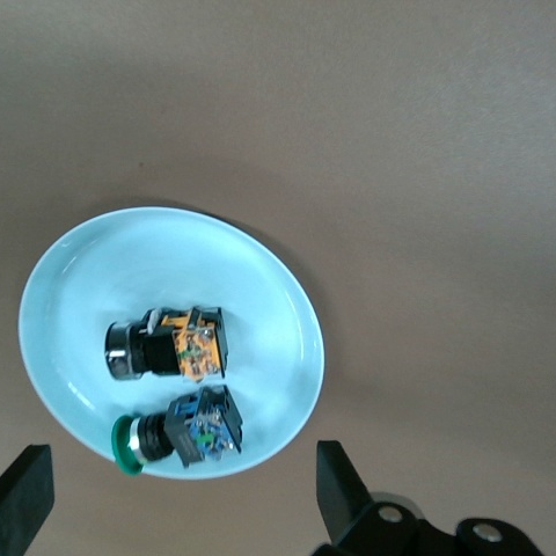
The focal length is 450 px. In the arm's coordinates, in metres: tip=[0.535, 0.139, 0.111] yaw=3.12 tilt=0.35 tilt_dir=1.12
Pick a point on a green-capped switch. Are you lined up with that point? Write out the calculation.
Green-capped switch: pixel (183, 429)
Going straight down, the gripper lands at: (222, 325)
Offset right in the image ≈ -0.024 m
Offset up in the image ≈ -0.067 m
Image right, in the arm's axes = (cos(yaw), sin(yaw)) = (cos(3.12), sin(3.12)) = (-1.000, 0.022)
Image up, in the arm's axes = (-sin(yaw), cos(yaw)) = (-0.022, -1.000)
Move = offset right * image right + offset up * image up = -0.024 * (-1.000, 0.022) + (-0.067) * (-0.022, -1.000) = (0.025, 0.066) m
New position = tip + move = (0.535, 0.139) + (0.025, 0.066) = (0.560, 0.205) m
Length of the move = sqrt(0.025^2 + 0.066^2) = 0.071 m
Lined up (within 0.02 m)? 0.071 >= 0.02, so no
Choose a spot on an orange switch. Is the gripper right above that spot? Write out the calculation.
Orange switch: pixel (183, 344)
Going straight down, the gripper lands at: (222, 325)
Offset right in the image ≈ -0.021 m
Offset up in the image ≈ -0.008 m
Image right, in the arm's axes = (cos(yaw), sin(yaw)) = (cos(3.12), sin(3.12)) = (-1.000, 0.022)
Image up, in the arm's axes = (-sin(yaw), cos(yaw)) = (-0.022, -1.000)
Move = offset right * image right + offset up * image up = -0.021 * (-1.000, 0.022) + (-0.008) * (-0.022, -1.000) = (0.021, 0.008) m
New position = tip + move = (0.535, 0.139) + (0.021, 0.008) = (0.556, 0.147) m
Length of the move = sqrt(0.021^2 + 0.008^2) = 0.022 m
Lined up (within 0.02 m)? 0.022 >= 0.02, so no
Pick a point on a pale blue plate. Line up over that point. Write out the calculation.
Pale blue plate: pixel (72, 278)
Going straight down, the gripper lands at: (222, 325)
Offset right in the image ≈ -0.095 m
Offset up in the image ≈ 0.018 m
Image right, in the arm's axes = (cos(yaw), sin(yaw)) = (cos(3.12), sin(3.12)) = (-1.000, 0.022)
Image up, in the arm's axes = (-sin(yaw), cos(yaw)) = (-0.022, -1.000)
Move = offset right * image right + offset up * image up = -0.095 * (-1.000, 0.022) + 0.018 * (-0.022, -1.000) = (0.095, -0.020) m
New position = tip + move = (0.535, 0.139) + (0.095, -0.020) = (0.630, 0.119) m
Length of the move = sqrt(0.095^2 + (-0.020)^2) = 0.097 m
Lined up to begin with (within 0.02 m)? 0.097 >= 0.02, so no
